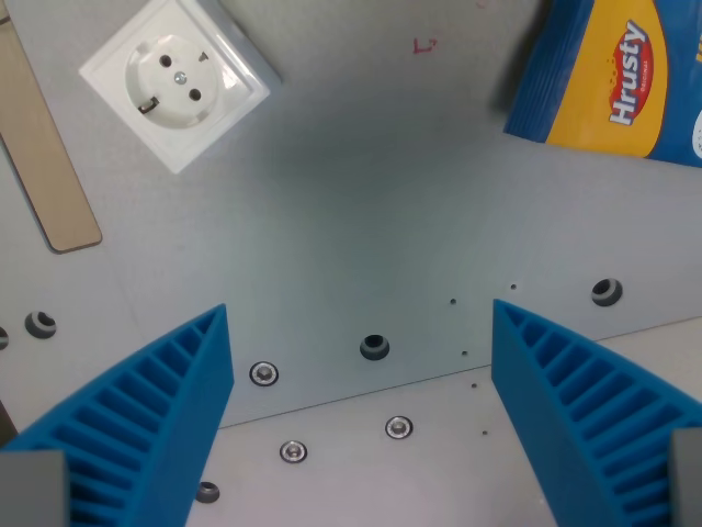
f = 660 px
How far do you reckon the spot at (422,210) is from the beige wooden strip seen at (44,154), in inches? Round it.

~8 in

